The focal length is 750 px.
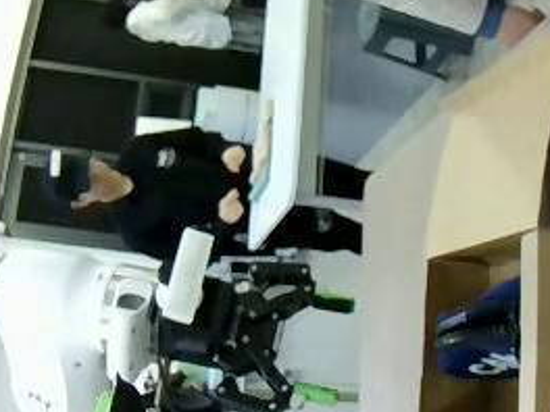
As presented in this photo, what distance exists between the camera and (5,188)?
620.5 centimetres

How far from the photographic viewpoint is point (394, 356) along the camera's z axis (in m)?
1.131

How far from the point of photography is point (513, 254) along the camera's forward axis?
0.787 meters

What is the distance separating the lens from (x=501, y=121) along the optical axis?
0.730 meters

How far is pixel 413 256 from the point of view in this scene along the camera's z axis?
3.635 ft

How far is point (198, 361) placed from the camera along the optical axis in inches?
24.61

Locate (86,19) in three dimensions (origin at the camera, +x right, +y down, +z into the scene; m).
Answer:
(-1.727, -1.667, 6.627)

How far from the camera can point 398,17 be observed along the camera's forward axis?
284.3cm

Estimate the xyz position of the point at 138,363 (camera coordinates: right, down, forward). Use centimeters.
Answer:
(-11.4, 13.0, 61.6)

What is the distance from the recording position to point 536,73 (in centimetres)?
67.9

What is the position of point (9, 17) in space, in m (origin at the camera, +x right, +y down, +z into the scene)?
(-2.412, -1.663, 6.438)

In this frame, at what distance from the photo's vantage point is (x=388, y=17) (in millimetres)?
2845
